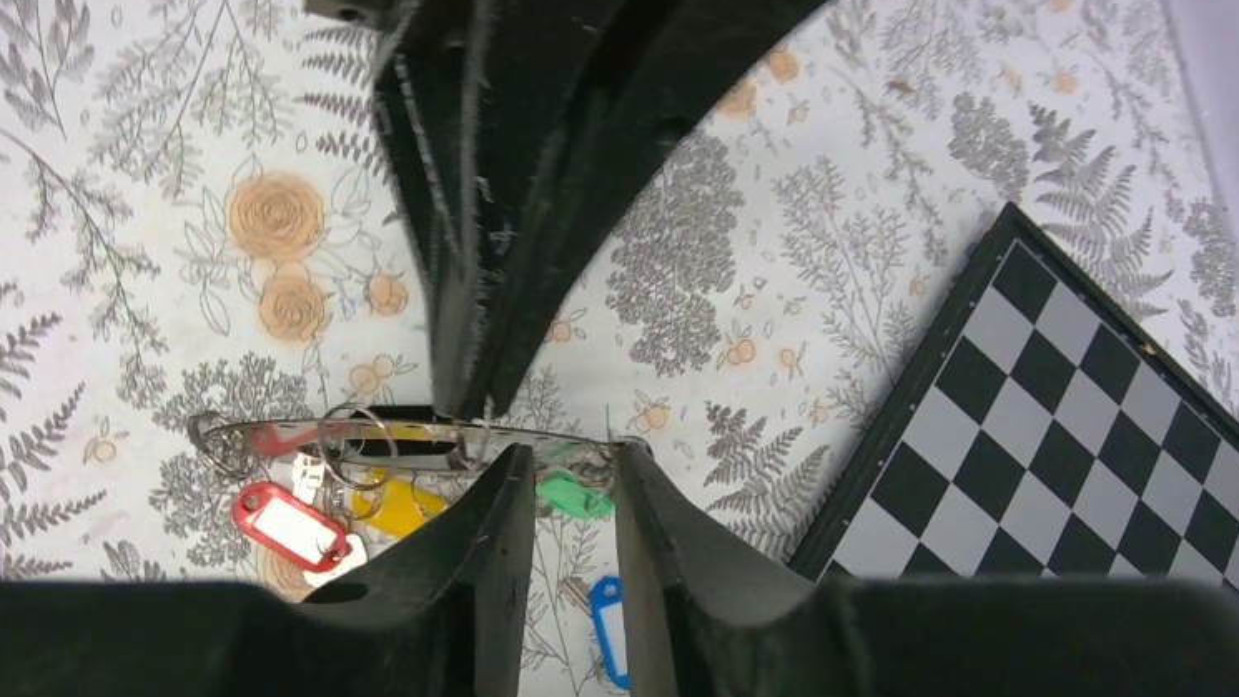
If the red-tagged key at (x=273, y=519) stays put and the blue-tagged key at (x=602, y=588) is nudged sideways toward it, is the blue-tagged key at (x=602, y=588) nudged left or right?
left
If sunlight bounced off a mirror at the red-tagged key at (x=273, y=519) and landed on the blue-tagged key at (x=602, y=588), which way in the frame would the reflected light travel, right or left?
right
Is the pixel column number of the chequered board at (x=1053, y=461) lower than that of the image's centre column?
no
